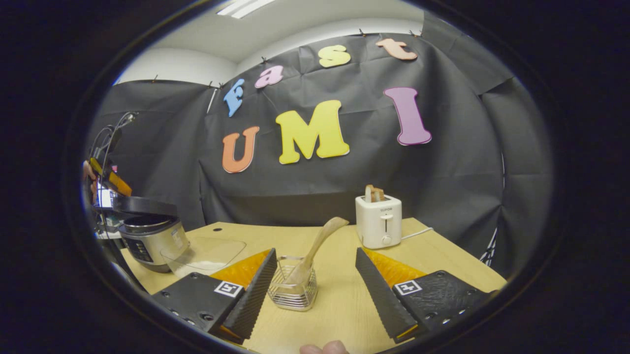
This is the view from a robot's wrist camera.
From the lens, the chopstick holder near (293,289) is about 20.0 cm away.
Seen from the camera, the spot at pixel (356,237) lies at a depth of 55.9 cm.
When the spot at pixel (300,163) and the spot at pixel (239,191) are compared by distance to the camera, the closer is the spot at pixel (300,163).
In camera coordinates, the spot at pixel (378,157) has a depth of 59.5 cm.
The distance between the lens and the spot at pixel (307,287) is 21.2 cm.
